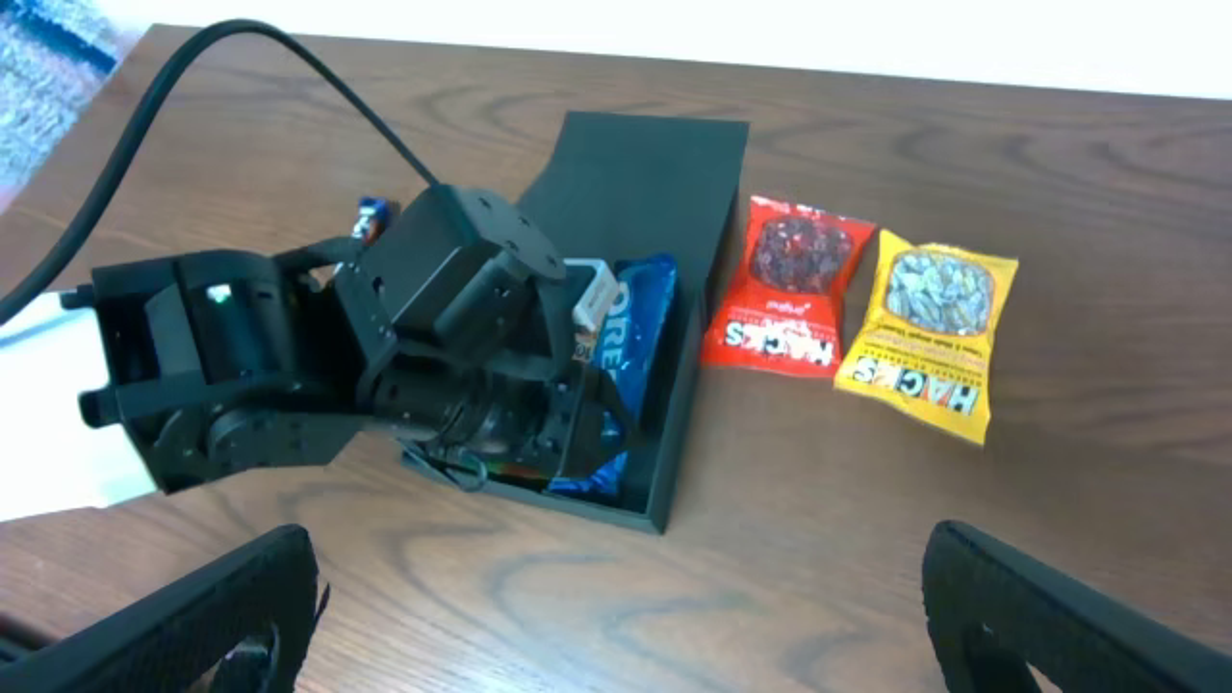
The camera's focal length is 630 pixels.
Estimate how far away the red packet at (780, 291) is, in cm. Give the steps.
Actual size ≈ 9.2 cm
Opposite edges: (734, 279), (841, 307)
Apparent size = √((841 − 734)² + (307 − 279)²) = 111 px
Depth = focal length × actual size ÷ apparent size = 630 × 9.2 ÷ 111 = 52.2 cm
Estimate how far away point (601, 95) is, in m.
0.697
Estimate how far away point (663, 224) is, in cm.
55.9
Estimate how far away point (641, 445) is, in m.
0.462
